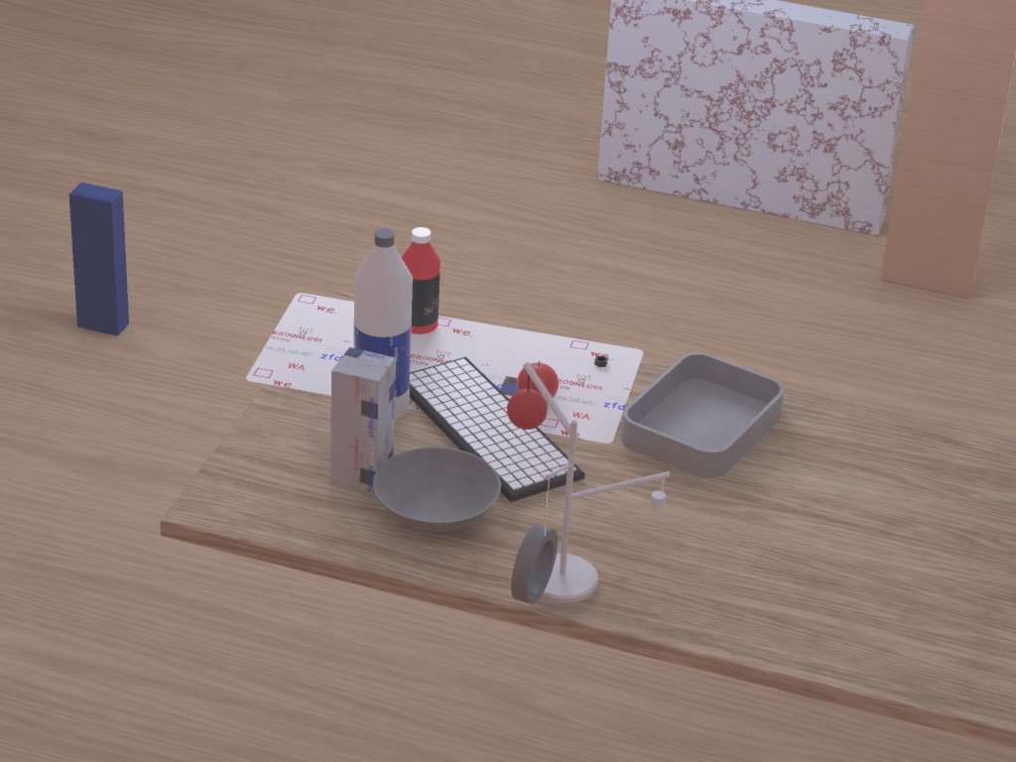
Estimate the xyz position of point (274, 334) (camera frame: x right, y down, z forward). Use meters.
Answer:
(-0.381, -0.075, 3.860)

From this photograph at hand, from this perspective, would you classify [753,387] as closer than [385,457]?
No

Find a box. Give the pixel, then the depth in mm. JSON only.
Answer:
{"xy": [361, 417], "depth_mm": 3446}

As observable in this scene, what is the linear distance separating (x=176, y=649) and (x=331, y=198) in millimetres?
1709

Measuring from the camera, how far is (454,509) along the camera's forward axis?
3484mm

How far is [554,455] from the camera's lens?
11.764 ft

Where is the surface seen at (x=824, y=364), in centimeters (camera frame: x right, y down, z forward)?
(70.2, -3.6, 524.9)

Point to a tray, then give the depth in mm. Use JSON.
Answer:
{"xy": [702, 415], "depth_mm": 3722}

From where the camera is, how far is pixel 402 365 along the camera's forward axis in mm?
3630

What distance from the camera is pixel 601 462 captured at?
3.61 meters

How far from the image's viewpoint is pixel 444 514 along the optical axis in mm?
3472

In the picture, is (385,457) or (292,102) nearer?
(385,457)

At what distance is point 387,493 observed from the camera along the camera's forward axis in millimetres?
3476

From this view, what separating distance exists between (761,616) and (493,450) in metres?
0.52

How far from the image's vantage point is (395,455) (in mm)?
3508

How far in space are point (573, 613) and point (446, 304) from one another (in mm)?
2153

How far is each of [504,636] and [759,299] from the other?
1.38m

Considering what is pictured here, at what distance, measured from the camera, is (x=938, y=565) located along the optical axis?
11.269ft

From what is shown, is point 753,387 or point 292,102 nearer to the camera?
point 753,387
